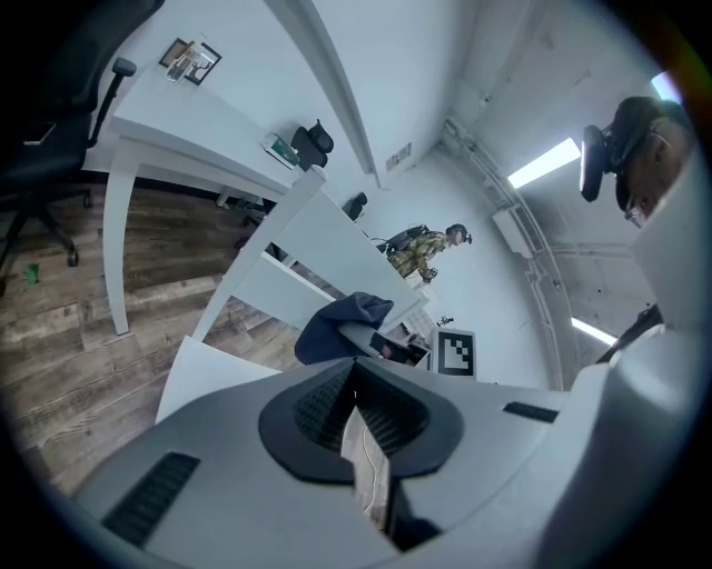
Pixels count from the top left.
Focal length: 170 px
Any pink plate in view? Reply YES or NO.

NO.

If you measured straight from the cloth at (340,326) to point (434,301) with a ruler, what would you get? Give it in cm. Leave out the unit.

180.2

